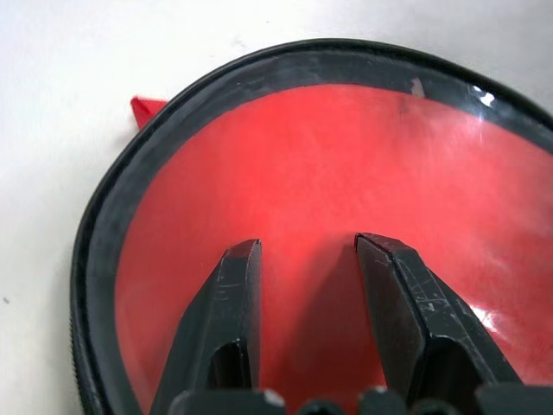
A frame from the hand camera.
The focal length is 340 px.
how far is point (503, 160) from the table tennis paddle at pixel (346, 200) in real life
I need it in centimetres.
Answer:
6.1
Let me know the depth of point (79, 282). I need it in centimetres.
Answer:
9.1
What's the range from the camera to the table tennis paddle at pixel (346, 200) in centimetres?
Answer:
11.1
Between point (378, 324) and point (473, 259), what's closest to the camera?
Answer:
point (378, 324)
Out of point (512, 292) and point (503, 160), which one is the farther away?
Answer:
point (503, 160)
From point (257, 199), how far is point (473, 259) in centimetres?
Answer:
7.0
